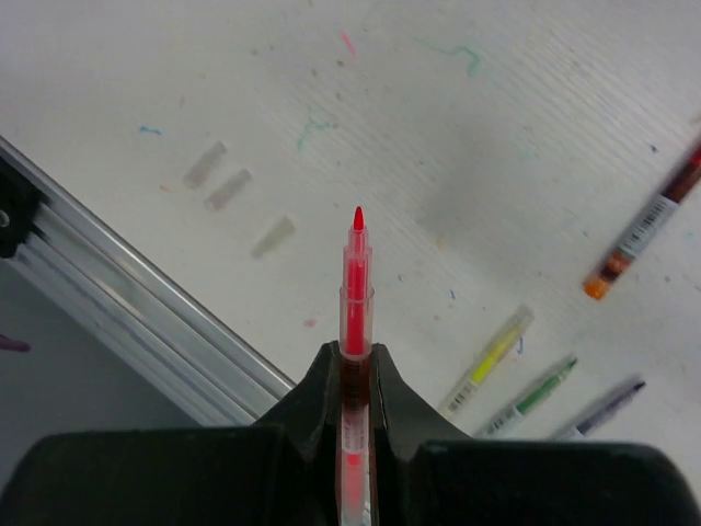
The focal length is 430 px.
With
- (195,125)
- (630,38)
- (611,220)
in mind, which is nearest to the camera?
(630,38)

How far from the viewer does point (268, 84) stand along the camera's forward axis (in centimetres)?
24.1

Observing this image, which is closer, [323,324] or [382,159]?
[382,159]

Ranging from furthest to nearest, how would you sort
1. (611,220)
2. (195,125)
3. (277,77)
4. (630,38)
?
1. (195,125)
2. (277,77)
3. (611,220)
4. (630,38)

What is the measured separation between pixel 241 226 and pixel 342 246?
0.068 m

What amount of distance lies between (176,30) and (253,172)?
91 millimetres

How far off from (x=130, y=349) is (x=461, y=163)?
0.284 m

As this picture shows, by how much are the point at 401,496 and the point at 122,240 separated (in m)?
0.319

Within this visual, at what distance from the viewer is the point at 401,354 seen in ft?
0.900

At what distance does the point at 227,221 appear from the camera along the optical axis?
279mm

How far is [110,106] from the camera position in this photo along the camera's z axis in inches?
10.87

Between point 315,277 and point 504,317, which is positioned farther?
point 315,277

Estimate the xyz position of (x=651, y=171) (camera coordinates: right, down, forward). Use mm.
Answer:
(139, -47, 203)

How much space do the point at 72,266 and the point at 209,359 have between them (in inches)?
5.11

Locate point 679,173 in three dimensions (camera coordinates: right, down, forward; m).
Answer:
(0.148, -0.044, 0.197)

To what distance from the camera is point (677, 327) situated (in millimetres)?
222

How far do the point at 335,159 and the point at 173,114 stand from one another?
0.109 meters

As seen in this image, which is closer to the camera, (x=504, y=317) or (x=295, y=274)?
(x=504, y=317)

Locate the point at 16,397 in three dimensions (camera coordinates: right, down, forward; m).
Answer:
(-0.325, 0.121, 0.404)

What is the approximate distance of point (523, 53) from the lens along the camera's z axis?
0.663 feet

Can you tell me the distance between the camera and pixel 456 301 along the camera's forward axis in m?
0.252

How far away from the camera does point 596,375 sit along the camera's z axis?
24.2 centimetres

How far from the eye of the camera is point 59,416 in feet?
1.299
